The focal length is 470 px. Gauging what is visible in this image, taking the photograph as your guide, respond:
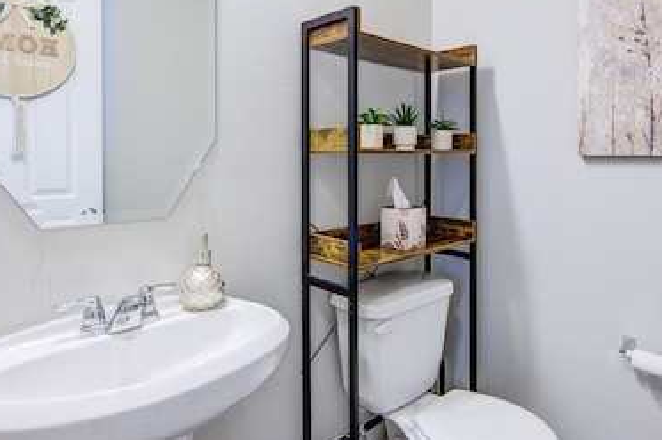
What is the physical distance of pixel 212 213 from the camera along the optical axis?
129 centimetres

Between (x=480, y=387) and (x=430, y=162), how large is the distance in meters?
0.88

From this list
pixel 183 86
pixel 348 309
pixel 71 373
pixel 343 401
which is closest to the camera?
pixel 71 373

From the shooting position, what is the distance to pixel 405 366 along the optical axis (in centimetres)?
154

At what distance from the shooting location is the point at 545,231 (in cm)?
155

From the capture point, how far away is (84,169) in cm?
110

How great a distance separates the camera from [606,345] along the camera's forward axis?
4.78 ft

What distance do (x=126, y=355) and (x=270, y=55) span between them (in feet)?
2.76

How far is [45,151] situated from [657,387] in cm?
172

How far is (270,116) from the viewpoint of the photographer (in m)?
1.37

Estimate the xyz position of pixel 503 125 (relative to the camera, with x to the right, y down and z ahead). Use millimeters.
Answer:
(631, -350, 1614)

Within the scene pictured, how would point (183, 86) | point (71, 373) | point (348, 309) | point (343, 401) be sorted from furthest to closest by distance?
1. point (343, 401)
2. point (348, 309)
3. point (183, 86)
4. point (71, 373)

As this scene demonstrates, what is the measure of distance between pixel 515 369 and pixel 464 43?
1.23 m

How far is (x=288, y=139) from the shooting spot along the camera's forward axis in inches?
55.7

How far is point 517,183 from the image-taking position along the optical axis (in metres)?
1.60

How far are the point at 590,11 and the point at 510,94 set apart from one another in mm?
370

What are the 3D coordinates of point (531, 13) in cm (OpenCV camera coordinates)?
(70, -72, 148)

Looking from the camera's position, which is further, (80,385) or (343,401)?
(343,401)

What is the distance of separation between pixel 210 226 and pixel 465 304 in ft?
3.37

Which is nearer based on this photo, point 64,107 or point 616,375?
point 64,107

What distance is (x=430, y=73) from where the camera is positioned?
1.75 m

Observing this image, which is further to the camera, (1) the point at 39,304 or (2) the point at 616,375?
(2) the point at 616,375

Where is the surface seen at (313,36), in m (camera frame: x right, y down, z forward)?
(-0.05, -0.56, 1.35)
